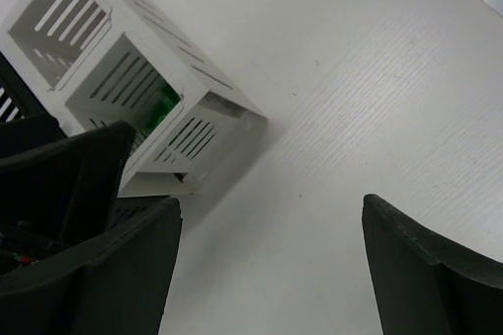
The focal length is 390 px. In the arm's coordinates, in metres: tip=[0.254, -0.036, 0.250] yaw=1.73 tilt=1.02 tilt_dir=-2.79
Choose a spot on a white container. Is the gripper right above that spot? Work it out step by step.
White container: pixel (97, 51)
Spot straight below the gripper: (355, 200)
Gap right in the picture ≈ -0.171 m
Gap up in the picture ≈ 0.116 m
Picture right, in the arm's axes = (cos(yaw), sin(yaw)) = (cos(1.73), sin(1.73)) = (-0.159, 0.987)
Picture up, in the arm's axes = (-sin(yaw), cos(yaw)) = (-0.987, -0.159)
Move = gap right × picture right + gap up × picture up = -0.171 × (-0.159, 0.987) + 0.116 × (-0.987, -0.159) = (-0.087, -0.187) m
Target = tip + move = (0.254, -0.036) + (-0.087, -0.187) = (0.167, -0.223) m
Length of the move = √((-0.087)² + (-0.187)²) = 0.206 m
Lined up (within 0.02 m)? 0.206 ≥ 0.02, so no
